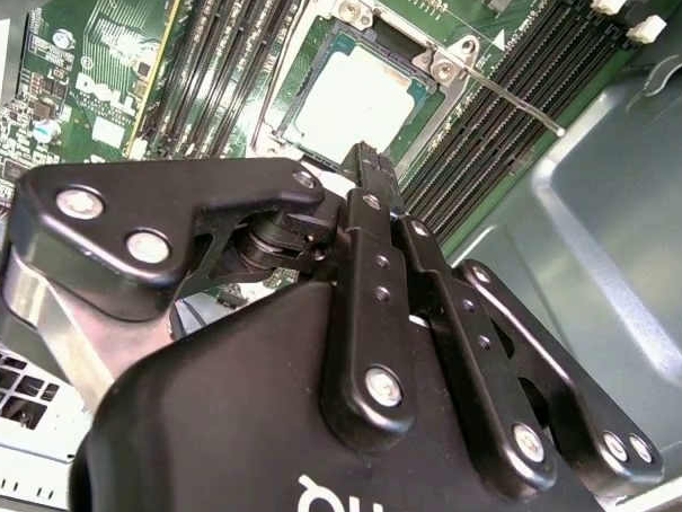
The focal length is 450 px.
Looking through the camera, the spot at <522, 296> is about 19.6 cm away.
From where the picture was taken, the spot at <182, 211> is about 8.3 cm away.
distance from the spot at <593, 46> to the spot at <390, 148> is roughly 9.4 cm
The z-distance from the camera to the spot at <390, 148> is 21.4 cm.
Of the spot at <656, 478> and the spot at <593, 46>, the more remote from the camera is the spot at <593, 46>.
